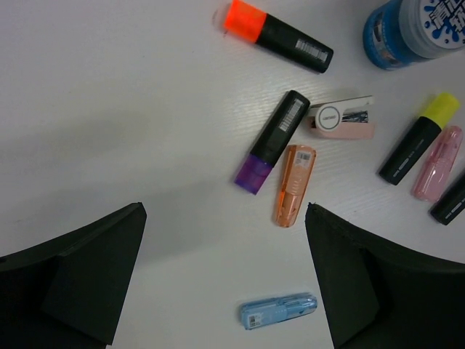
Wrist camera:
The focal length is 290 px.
Measure the width of the orange marker @ (301, 156) from the image. [inches] Answer: Looks like 0.9 in.
The orange marker @ (301, 156) and the pink-tipped marker @ (429, 189): distance? [inches] Answer: I get 6.0 in.
What is the length of the orange marker @ (301, 156) at its widest or tallest, whichever is longer? [inches] Answer: I'd put the orange marker @ (301, 156) at 3.3 in.
